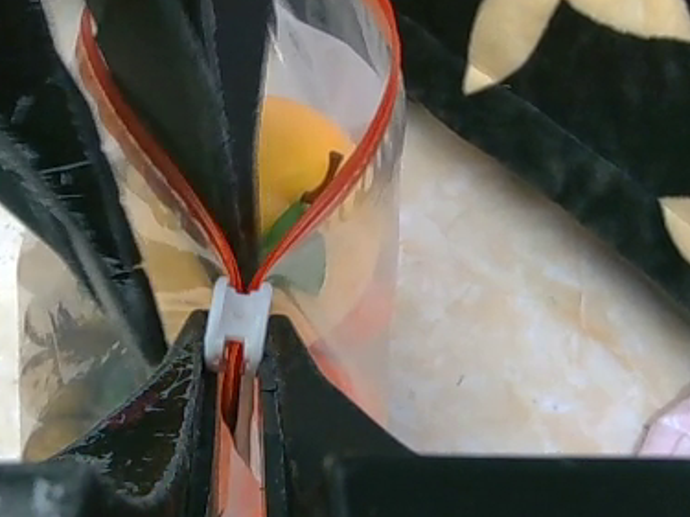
<question>What's the camera depth reading for the surface at (6, 21) (cm)?</question>
<answer>8 centimeters.</answer>
<question>does the surface at (425, 129) sit closer to the lens than the surface at (648, 22) does</question>
<answer>No.</answer>
<question>So how far away from us is the surface at (565, 275) in this picture (cm)?</question>
<answer>47 centimeters.</answer>
